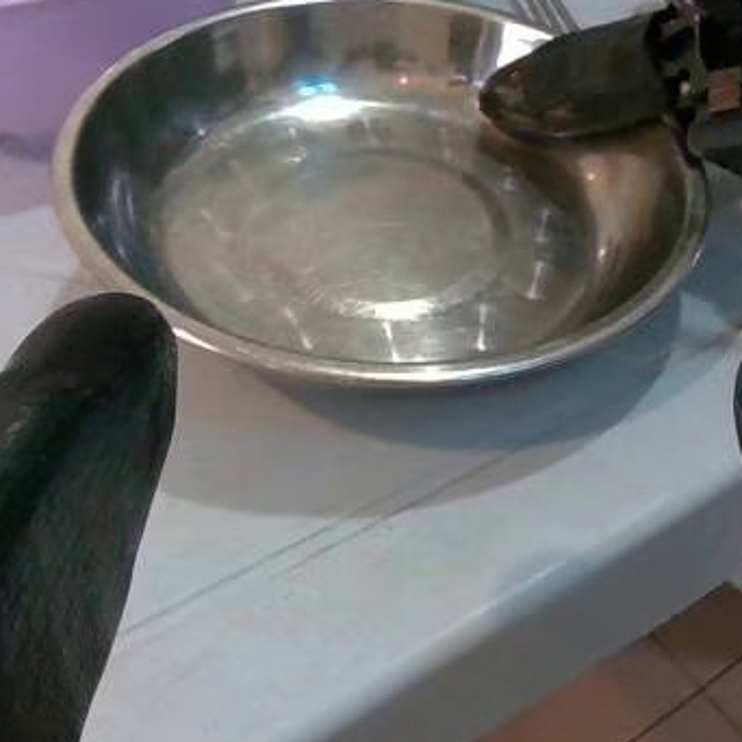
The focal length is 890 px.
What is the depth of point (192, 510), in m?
0.187
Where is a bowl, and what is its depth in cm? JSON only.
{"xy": [289, 172], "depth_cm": 27.5}
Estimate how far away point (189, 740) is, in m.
0.147
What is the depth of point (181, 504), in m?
0.188
